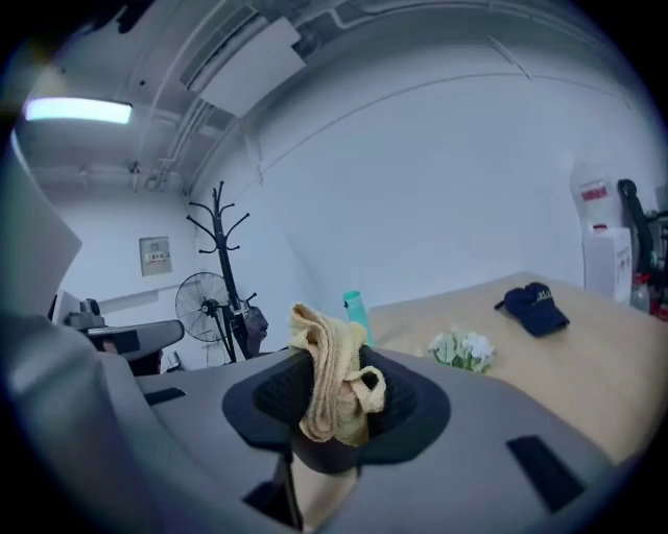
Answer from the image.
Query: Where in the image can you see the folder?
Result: Can't see any folder.
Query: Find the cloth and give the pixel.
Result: <332, 385>
